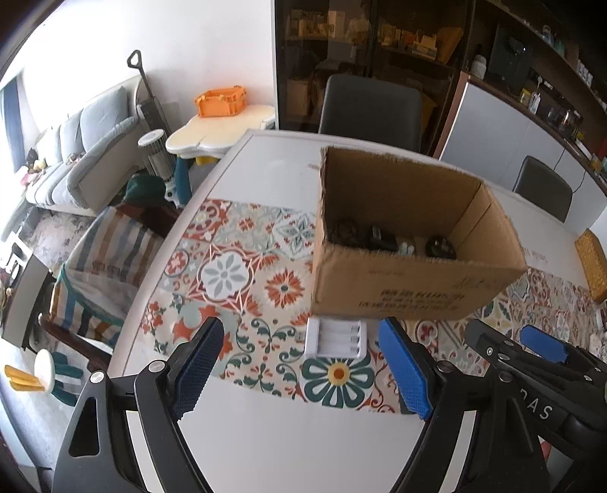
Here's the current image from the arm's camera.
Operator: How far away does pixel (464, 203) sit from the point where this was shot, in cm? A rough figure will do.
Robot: That's 28 cm.
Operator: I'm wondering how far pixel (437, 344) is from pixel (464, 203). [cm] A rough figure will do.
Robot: Roughly 21 cm.
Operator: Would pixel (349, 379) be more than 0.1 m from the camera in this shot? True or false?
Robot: True.
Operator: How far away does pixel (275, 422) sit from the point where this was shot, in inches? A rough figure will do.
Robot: 9 in from the camera.
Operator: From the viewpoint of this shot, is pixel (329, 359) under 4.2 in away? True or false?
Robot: False.
